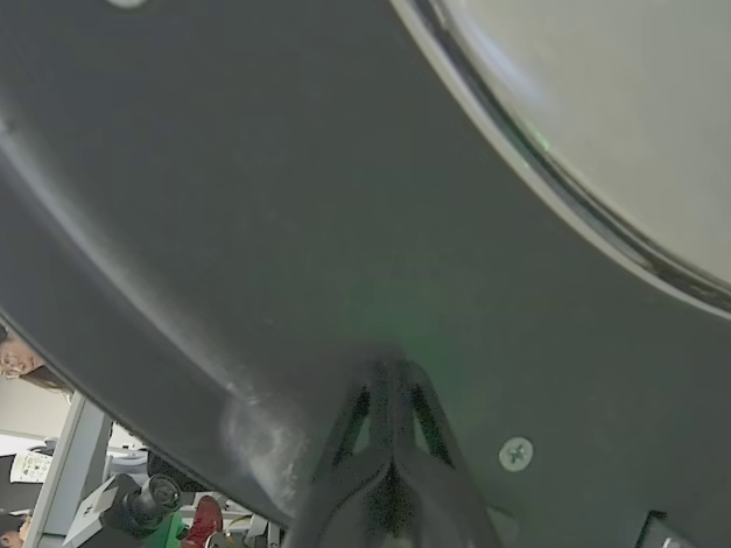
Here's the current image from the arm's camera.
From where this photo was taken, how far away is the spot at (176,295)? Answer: I'd estimate 0.101 meters.
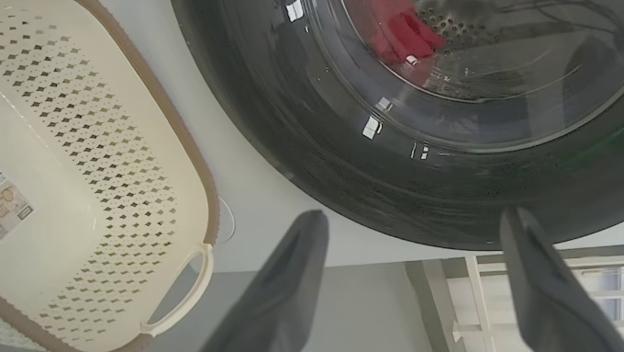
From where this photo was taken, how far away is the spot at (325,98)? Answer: I'd estimate 0.415 meters.
